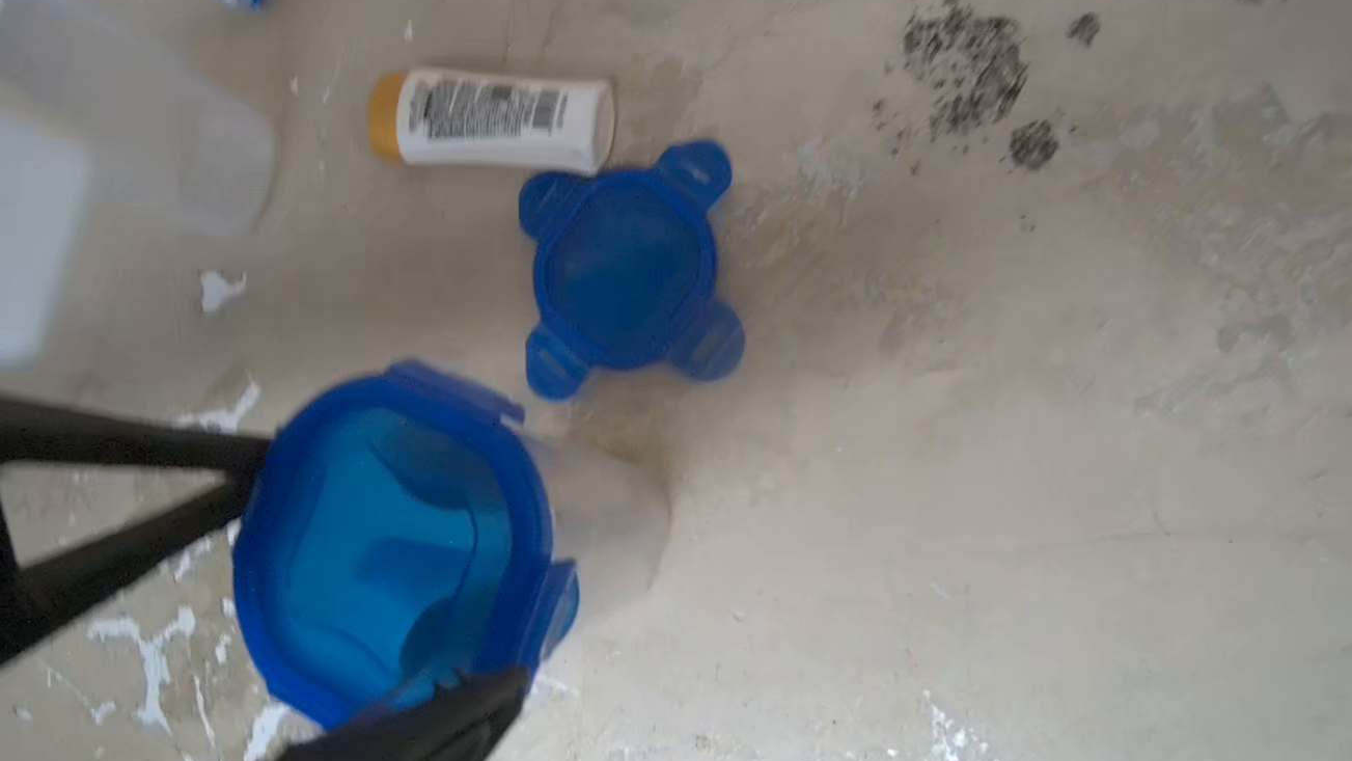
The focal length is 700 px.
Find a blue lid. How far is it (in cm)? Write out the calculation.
Pixel: (625, 273)
Edges: (621, 170), (636, 367)
Apparent size = sqrt((636 - 621)^2 + (367 - 170)^2) = 198 px
Actual size: about 8.5 cm
Depth = focal length * actual size / apparent size = 700 * 8.5 / 198 = 30.1 cm
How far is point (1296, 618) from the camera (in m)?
0.249
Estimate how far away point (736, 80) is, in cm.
31.9
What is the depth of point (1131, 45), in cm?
28.0
